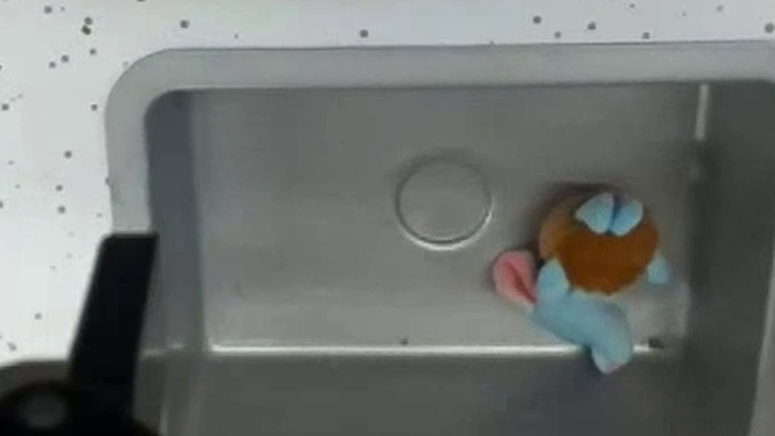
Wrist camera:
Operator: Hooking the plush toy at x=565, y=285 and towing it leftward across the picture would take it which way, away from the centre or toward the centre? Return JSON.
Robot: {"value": "toward the centre"}
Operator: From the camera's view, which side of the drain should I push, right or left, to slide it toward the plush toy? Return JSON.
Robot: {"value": "left"}
